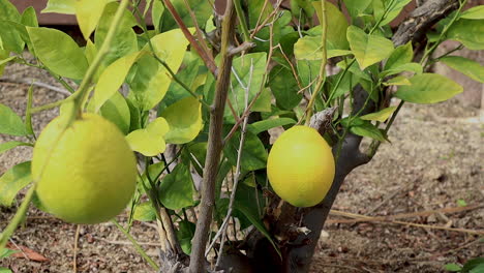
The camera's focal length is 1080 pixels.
(1) Find the depth of the ripe lemon at (84, 170).
Solution: 69.2 cm
(2) How far into the scene is the yellowing leaf at (114, 78), counting from the camera?
Solution: 83.1 cm
(3) Estimate the real-world distance between the yellowing leaf at (114, 78) and the green leaf at (157, 72).
Solution: 17.0 cm
(4) Where along the depth axis is the sunlit leaf at (428, 89), counting from the camera?
Solution: 116.5 cm
(5) Can you tell how far the point at (252, 76) is from the camera?
Solution: 107.5 cm
(6) Let me know the depth of the point at (419, 22).
Solution: 124.8 cm
(7) Find the depth of the green leaf at (157, 72).
Solution: 99.9 cm
(8) Which is nearer in depth, the point at (184, 121) or the point at (360, 126)?
Solution: the point at (184, 121)
